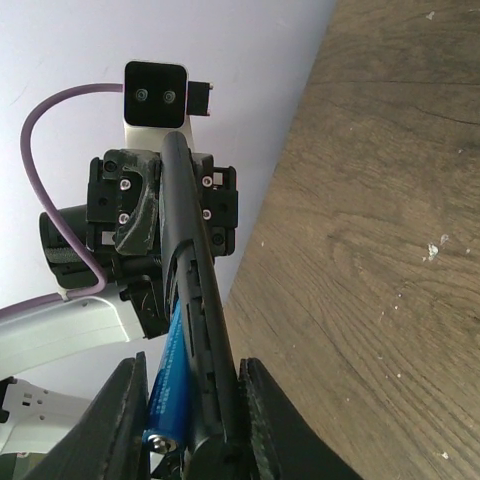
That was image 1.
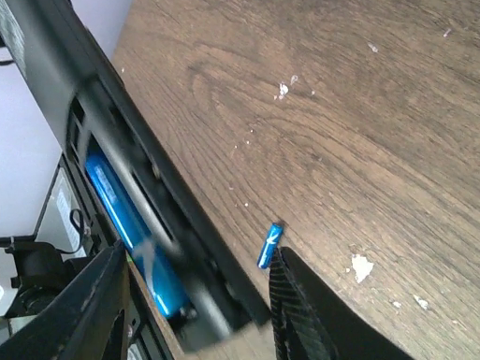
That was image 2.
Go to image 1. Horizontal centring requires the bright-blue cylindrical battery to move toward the right.
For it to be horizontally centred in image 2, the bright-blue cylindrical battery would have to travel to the right.
